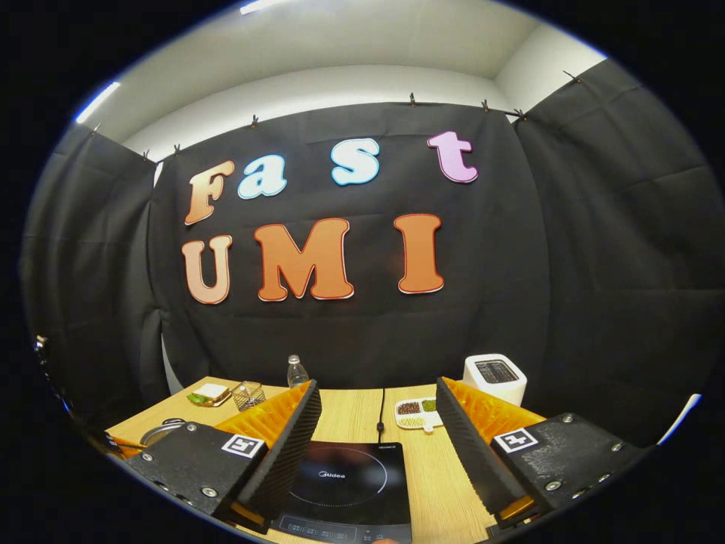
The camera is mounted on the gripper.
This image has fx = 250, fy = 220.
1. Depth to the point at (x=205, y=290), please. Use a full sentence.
In this image, the depth of the point at (x=205, y=290) is roughly 84.8 cm.
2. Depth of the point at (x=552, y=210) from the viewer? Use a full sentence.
The distance from the camera to the point at (x=552, y=210) is 73.2 cm.
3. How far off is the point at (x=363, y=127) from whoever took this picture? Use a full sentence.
From the viewpoint of this photo, the point at (x=363, y=127) is 83.6 cm away.
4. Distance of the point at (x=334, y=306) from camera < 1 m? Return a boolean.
True
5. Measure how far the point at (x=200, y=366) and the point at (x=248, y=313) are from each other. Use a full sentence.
The point at (x=200, y=366) and the point at (x=248, y=313) sit about 45.7 cm from each other.
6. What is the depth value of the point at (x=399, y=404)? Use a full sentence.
The depth of the point at (x=399, y=404) is 59.8 cm.
